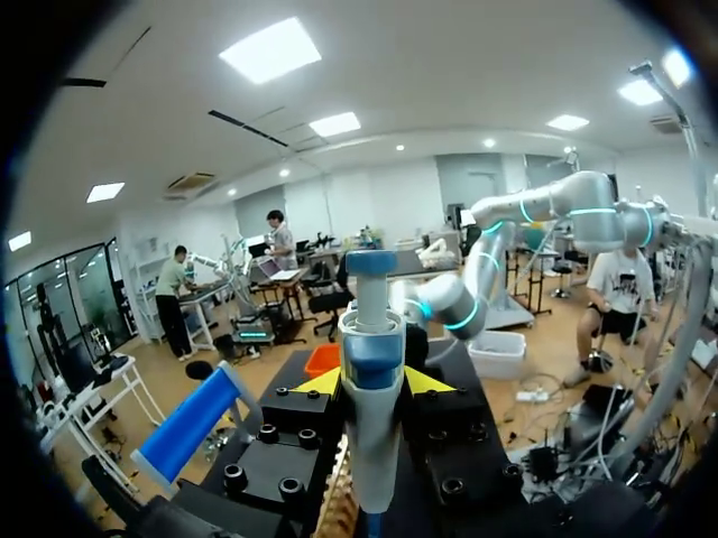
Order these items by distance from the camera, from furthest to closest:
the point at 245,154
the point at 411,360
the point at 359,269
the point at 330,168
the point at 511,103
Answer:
the point at 330,168 > the point at 245,154 > the point at 511,103 > the point at 411,360 > the point at 359,269

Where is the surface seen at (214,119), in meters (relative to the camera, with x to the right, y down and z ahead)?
(-1.576, -1.631, 1.593)

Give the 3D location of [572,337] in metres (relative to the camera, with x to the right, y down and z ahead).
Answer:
(1.978, 0.562, 1.668)

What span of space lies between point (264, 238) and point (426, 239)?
432.4cm

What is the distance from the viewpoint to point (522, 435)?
96.8 centimetres

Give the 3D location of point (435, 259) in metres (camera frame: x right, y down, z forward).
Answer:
(0.593, -0.195, 2.125)

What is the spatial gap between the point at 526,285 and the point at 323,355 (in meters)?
3.495

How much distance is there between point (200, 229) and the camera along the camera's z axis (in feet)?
14.632

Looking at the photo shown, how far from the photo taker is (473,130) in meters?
3.131

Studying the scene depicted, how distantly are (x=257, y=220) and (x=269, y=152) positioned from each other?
9.062 ft

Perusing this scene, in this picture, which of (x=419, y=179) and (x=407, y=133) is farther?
(x=419, y=179)

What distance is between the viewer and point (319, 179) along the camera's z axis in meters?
5.149

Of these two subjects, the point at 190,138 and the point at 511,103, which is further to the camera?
the point at 511,103

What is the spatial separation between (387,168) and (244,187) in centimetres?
327.5

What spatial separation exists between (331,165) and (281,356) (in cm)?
397.4

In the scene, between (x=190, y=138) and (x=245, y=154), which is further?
(x=245, y=154)

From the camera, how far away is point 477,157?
468.3cm

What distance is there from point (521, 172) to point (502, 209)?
576.0 cm

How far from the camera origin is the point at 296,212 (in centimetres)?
541.5

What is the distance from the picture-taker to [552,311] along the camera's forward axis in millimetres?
2254

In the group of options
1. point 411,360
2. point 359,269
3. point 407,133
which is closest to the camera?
point 359,269

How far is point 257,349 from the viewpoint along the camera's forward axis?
2512 millimetres

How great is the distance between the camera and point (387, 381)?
0.081m
